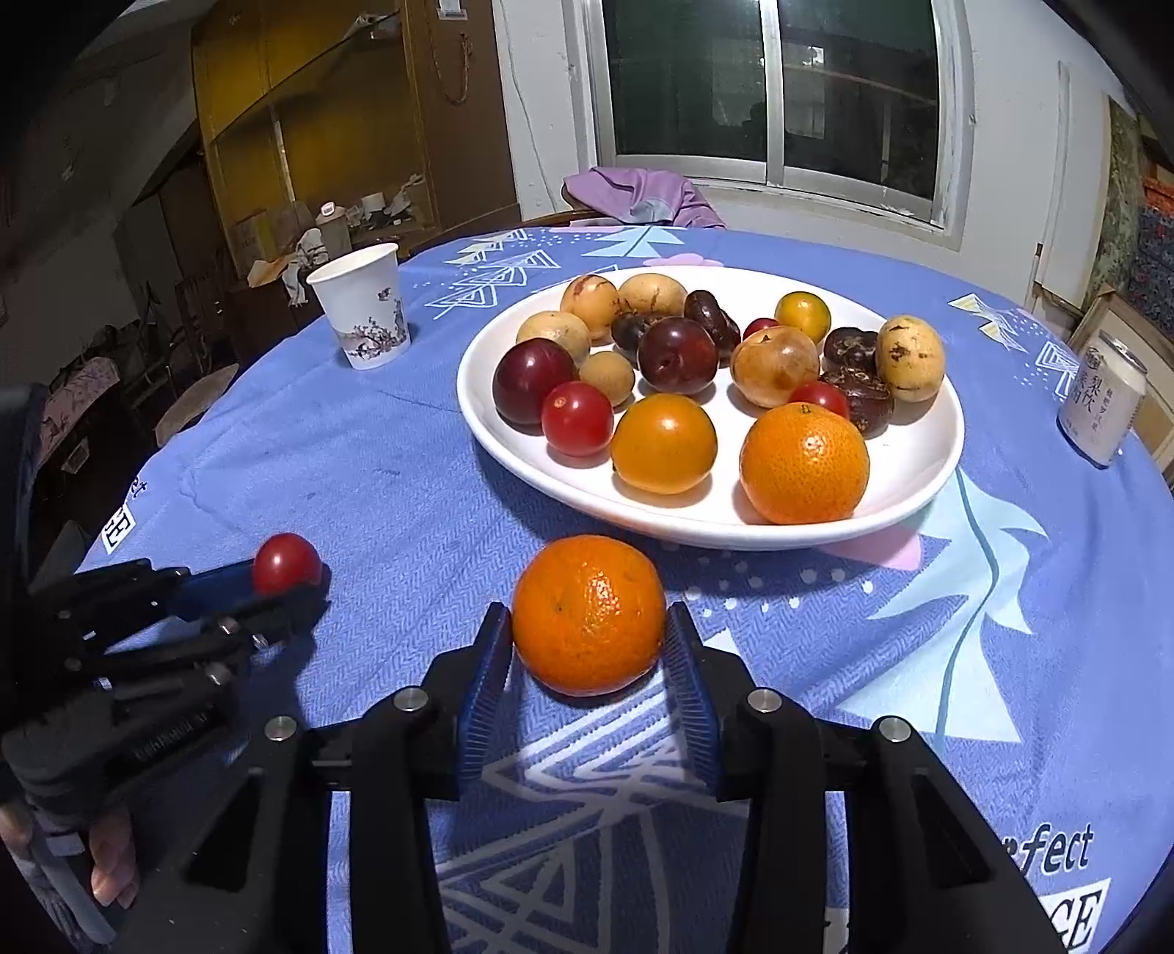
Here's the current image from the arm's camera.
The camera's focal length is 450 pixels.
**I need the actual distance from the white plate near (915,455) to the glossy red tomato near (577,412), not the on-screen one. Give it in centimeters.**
15.4

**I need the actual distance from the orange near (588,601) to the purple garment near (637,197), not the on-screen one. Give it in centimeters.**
109.0

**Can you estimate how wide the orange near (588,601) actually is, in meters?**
0.041

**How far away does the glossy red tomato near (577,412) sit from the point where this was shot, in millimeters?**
173

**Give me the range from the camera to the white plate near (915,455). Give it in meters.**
0.167

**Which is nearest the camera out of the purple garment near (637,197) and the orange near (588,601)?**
orange

